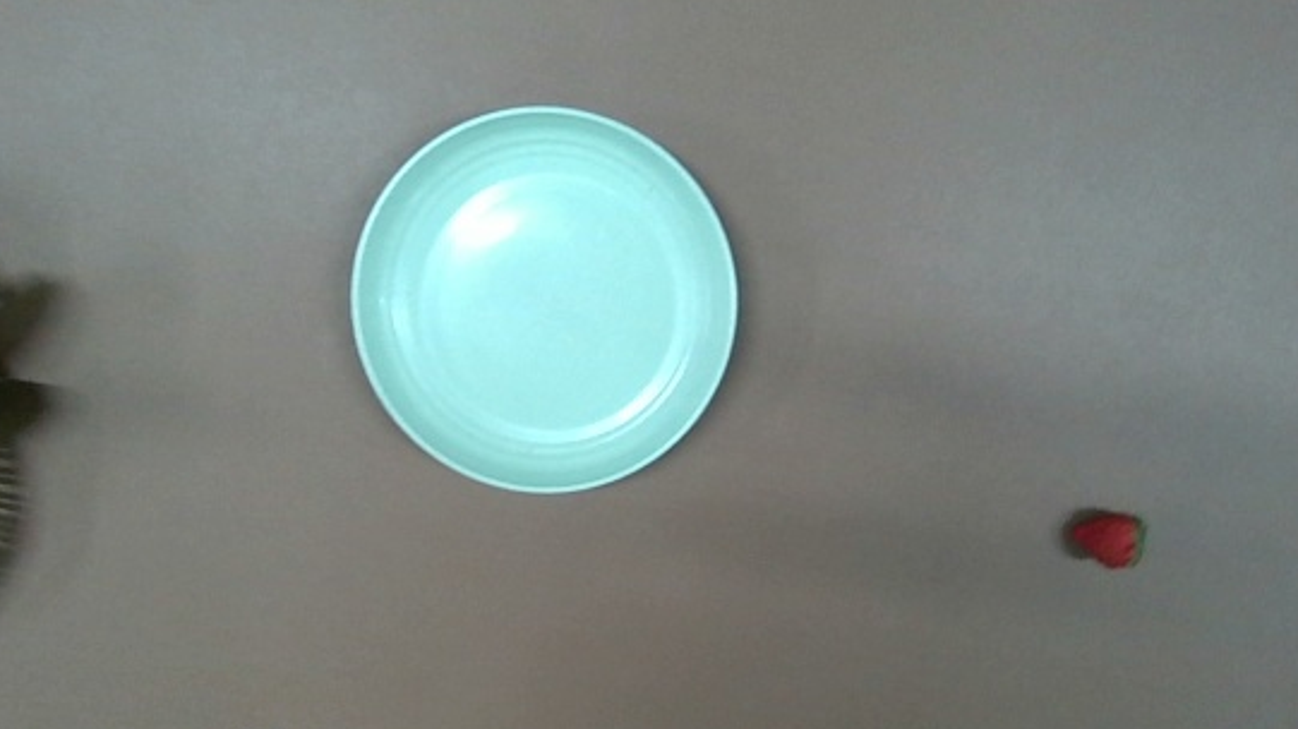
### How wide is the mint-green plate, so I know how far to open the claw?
Approximately 0.199m

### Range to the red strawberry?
Approximately 0.510m

